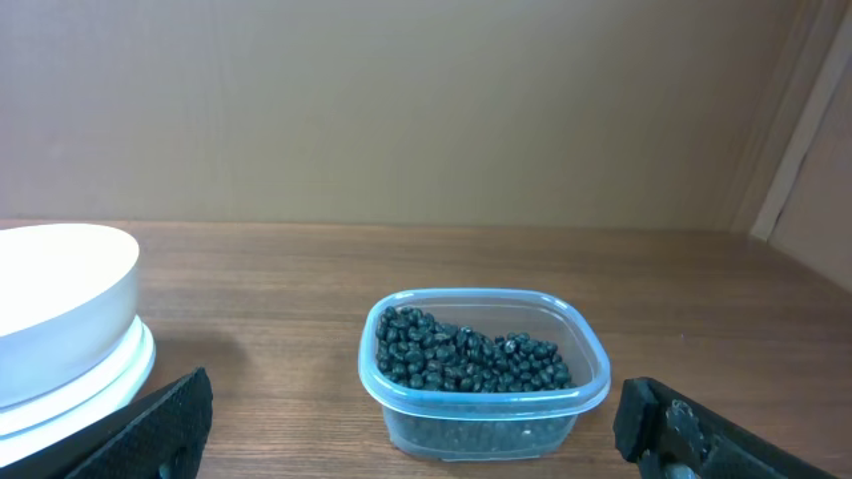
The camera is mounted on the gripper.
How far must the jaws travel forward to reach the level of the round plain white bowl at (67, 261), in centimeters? About 24.2 centimeters.
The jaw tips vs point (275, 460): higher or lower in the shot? Higher.
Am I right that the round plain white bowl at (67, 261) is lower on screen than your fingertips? No.
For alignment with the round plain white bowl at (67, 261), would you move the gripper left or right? Left.
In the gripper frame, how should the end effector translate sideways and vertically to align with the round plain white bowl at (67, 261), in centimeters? Left: 29.7 centimeters, then down: 9.4 centimeters.
